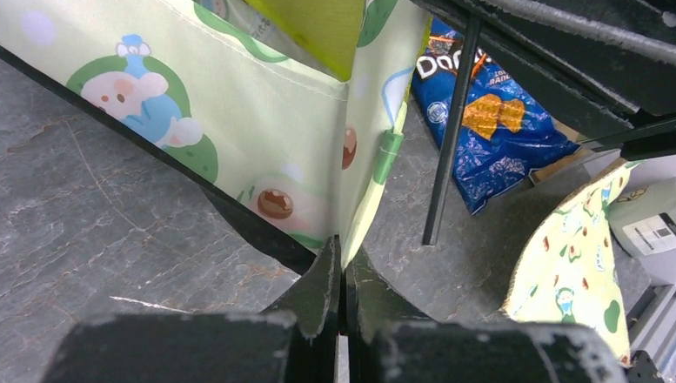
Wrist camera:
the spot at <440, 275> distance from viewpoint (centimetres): 44.5
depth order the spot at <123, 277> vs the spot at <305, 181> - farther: spot at <123, 277>
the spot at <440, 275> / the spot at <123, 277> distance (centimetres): 33.0
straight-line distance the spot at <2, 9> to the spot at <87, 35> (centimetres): 4.0
